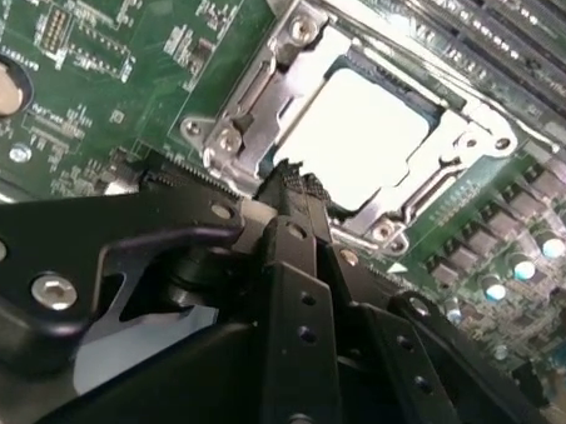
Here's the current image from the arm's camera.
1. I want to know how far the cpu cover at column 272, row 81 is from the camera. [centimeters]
16.2 centimeters
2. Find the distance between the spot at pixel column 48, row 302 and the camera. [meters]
0.066 meters
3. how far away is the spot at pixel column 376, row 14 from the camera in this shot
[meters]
0.154 meters
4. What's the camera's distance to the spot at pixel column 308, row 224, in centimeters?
13.0 centimeters
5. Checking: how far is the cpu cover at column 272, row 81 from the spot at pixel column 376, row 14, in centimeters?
3.7 centimeters
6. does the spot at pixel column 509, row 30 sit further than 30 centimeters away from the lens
no
